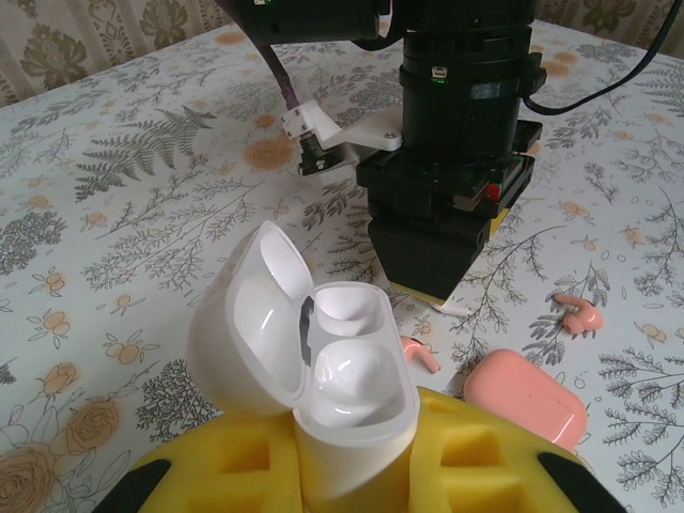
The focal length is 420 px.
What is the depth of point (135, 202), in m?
0.342
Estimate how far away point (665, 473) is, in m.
0.212
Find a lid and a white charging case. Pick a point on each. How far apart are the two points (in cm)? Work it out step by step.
Lid: at (248, 357), depth ≈ 5.6 cm
White charging case: at (279, 344), depth ≈ 7.0 cm
Difference in the image plane ≈ 0.2 cm
Depth difference = 7.0 − 5.6 = 1.4 cm
Straight-line distance = √(difference in the image plane² + depth difference²) = √(0.2² + 1.4²) = 1.4 cm
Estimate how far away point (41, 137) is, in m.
0.402
